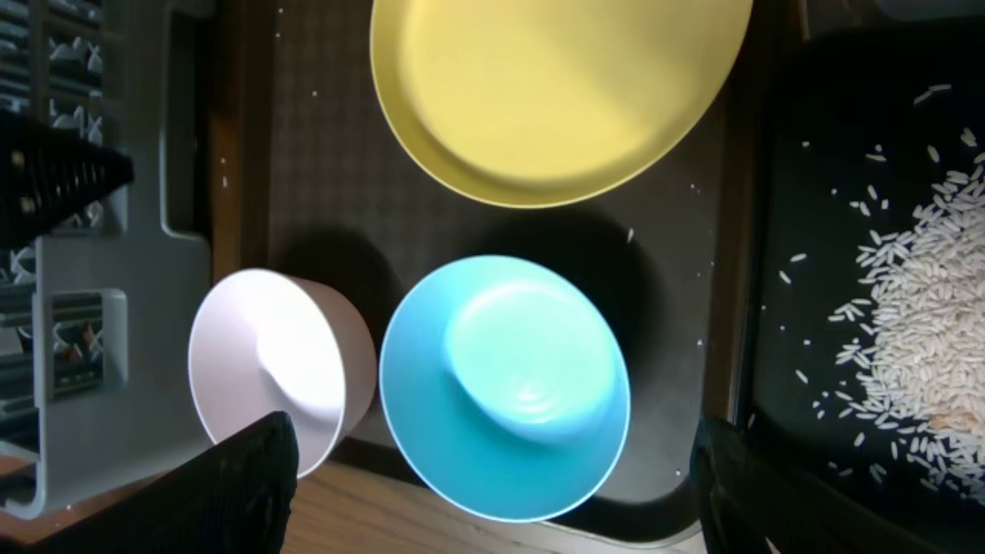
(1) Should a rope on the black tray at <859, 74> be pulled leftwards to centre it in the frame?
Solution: Yes
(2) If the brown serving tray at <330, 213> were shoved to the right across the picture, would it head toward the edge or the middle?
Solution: The middle
